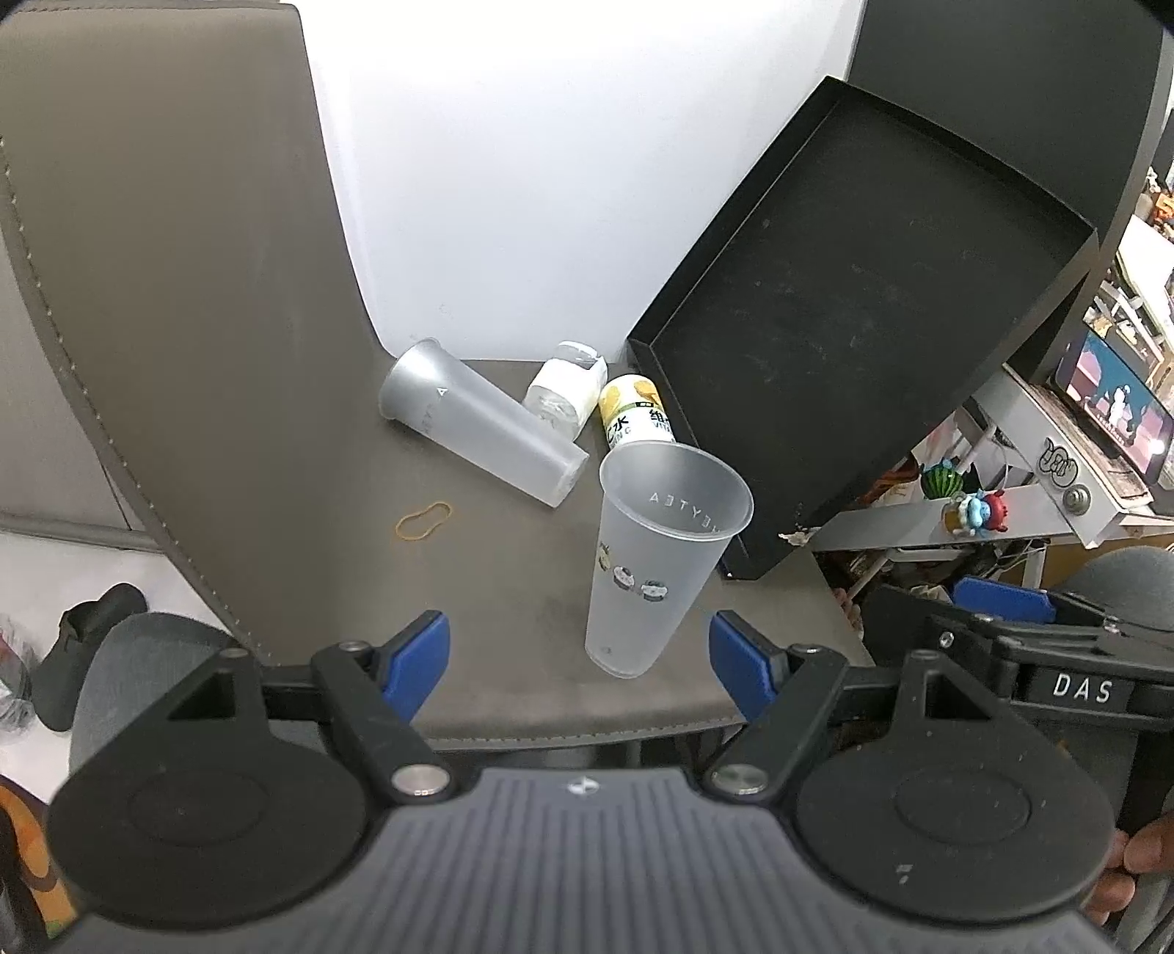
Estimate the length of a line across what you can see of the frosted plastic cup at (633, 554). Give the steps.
Actual size ~ 12.7 cm
Endpoints: (587, 624), (702, 451)
Apparent size = sqrt((702 - 587)**2 + (624 - 451)**2) = 208 px
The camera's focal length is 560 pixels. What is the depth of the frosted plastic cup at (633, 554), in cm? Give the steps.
Distance = focal length * actual size / apparent size = 560 * 12.7 / 208 = 34.2 cm
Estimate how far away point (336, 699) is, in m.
0.077
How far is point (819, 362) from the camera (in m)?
0.402
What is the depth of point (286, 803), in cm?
5.1
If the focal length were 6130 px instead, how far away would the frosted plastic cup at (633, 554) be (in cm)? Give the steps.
Distance = focal length * actual size / apparent size = 6130 * 12.7 / 208 = 374.3 cm
